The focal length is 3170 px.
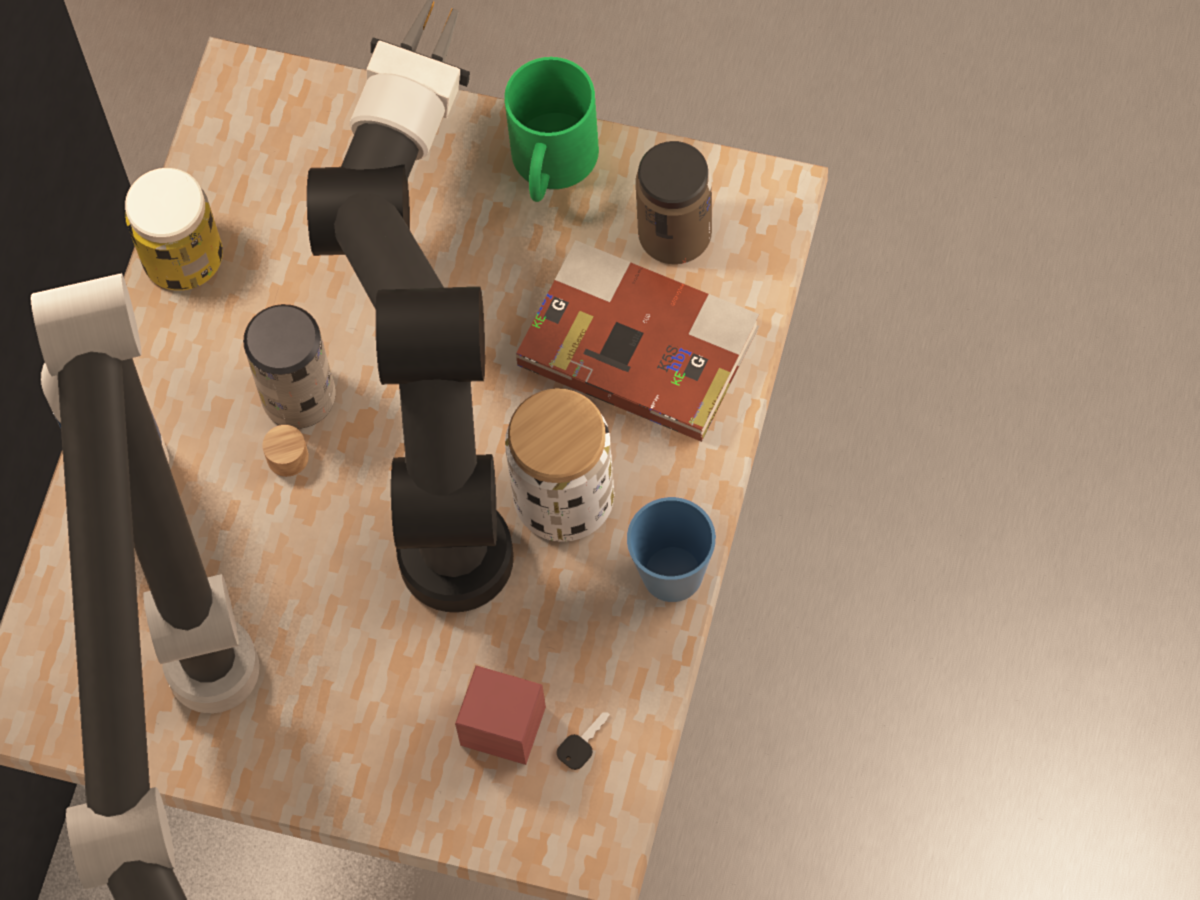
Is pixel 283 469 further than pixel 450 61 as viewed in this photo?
No

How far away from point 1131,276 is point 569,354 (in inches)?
49.60

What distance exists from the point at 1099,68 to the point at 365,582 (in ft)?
5.22

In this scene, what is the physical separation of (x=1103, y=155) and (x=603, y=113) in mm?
621

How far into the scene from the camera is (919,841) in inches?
140.44

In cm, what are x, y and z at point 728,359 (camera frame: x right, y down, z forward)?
(11.2, -7.9, 277.3)

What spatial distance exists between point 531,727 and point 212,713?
0.28m

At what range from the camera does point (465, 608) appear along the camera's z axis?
2.70 m

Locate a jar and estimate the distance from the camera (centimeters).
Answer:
[173,229], 275.1 centimeters

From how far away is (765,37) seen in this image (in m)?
3.99

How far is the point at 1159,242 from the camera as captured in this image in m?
3.86

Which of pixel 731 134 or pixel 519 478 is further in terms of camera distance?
pixel 731 134

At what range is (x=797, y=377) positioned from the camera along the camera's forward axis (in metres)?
3.80

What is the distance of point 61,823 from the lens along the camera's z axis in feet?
11.81

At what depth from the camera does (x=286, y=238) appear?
2863 mm

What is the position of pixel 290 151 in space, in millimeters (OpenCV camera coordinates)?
(-283, -273, 2899)

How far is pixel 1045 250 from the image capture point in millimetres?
3857
